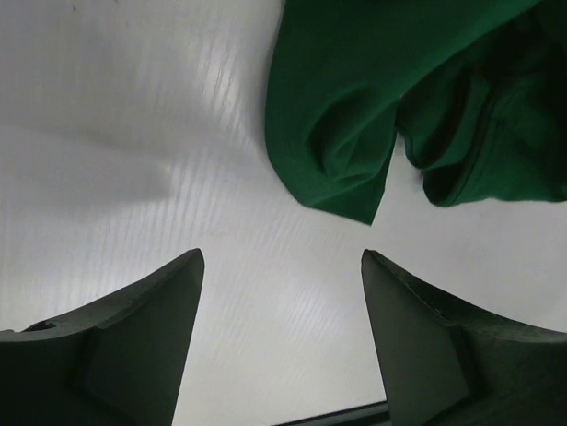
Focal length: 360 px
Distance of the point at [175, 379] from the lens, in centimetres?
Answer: 11.3 cm
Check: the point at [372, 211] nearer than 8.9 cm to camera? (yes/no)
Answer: no
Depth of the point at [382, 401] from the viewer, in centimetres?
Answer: 37.6 cm
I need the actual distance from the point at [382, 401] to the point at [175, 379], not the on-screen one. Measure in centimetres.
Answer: 33.2 cm
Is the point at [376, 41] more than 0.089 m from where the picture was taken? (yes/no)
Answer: yes
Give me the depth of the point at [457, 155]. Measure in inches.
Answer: 7.8 in
